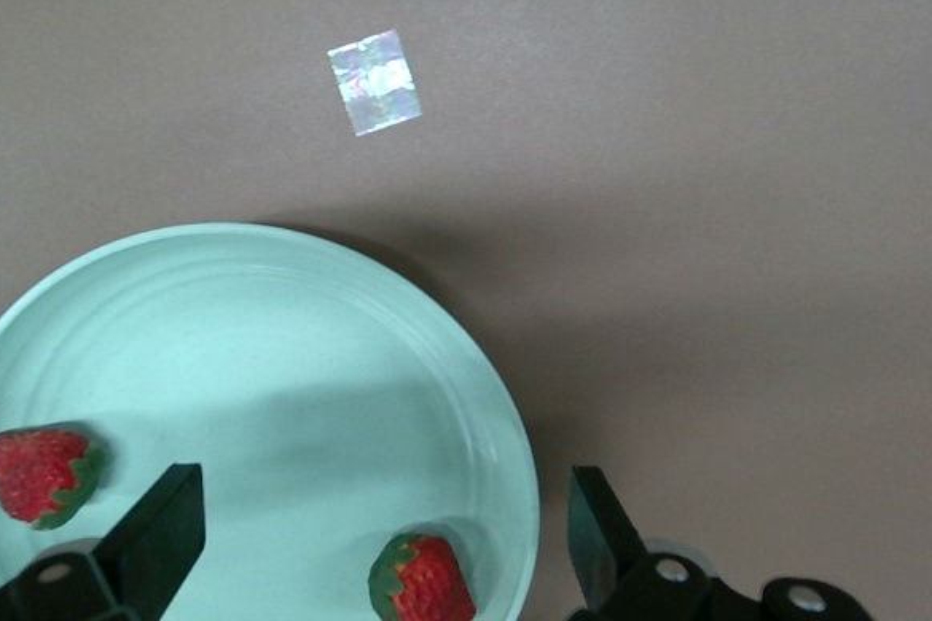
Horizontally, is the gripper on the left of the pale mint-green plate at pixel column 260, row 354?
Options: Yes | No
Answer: No
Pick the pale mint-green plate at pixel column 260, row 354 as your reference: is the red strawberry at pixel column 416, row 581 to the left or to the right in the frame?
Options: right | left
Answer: right
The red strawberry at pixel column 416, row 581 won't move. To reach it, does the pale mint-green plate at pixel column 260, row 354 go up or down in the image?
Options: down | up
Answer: down
